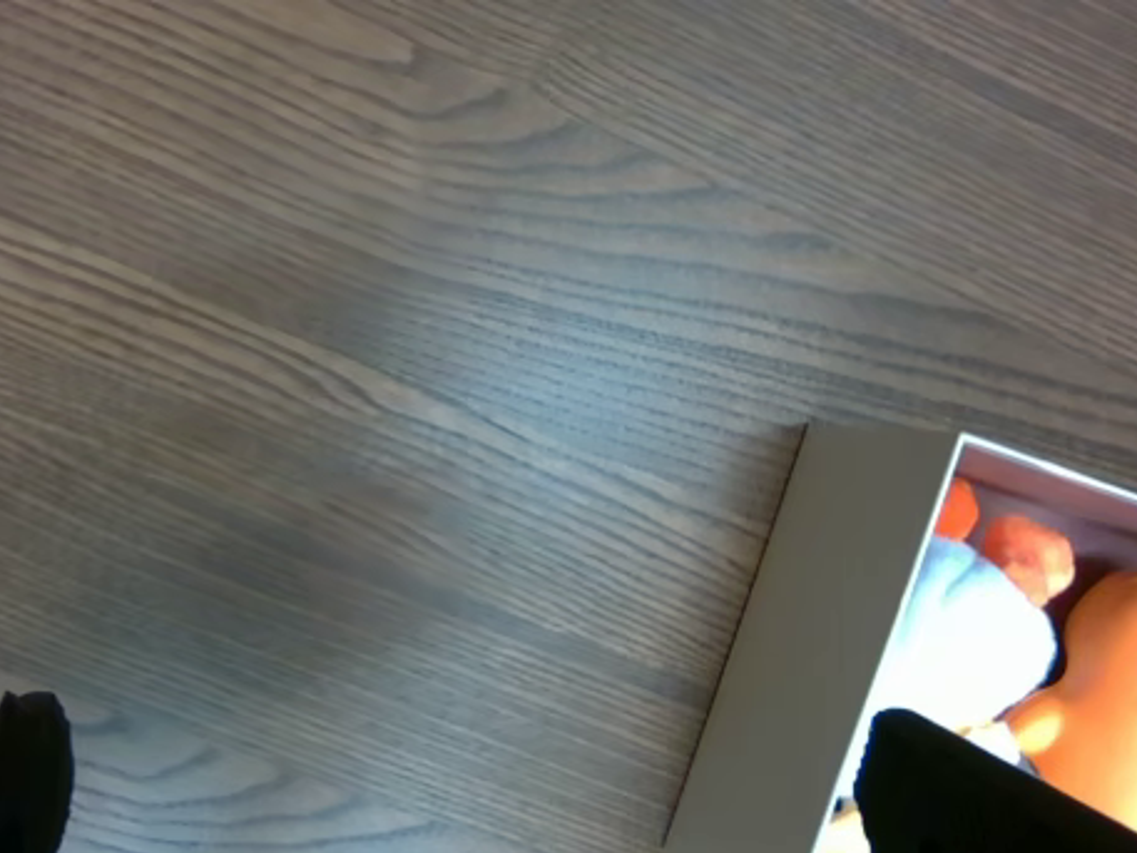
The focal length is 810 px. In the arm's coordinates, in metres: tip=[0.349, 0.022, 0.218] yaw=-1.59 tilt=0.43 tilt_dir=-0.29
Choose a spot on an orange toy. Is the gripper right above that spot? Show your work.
Orange toy: pixel (1128, 732)
Where the gripper would land: (400, 512)
Offset right in the image ≈ 0.271 m
Offset up in the image ≈ -0.078 m
Image right, in the arm's axes = (cos(yaw), sin(yaw)) = (cos(-1.59), sin(-1.59)) = (-0.019, -1.000)
Image up, in the arm's axes = (-sin(yaw), cos(yaw)) = (1.000, -0.019)
Move = offset right × image right + offset up × image up = 0.271 × (-0.019, -1.000) + (-0.078) × (1.000, -0.019) = (-0.083, -0.270) m
New position = tip + move = (0.349, 0.022) + (-0.083, -0.270) = (0.266, -0.248) m
Distance to move = √((-0.083)² + (-0.270)²) = 0.282 m
Lined up (within 0.02 m)? 0.282 ≥ 0.02, so no
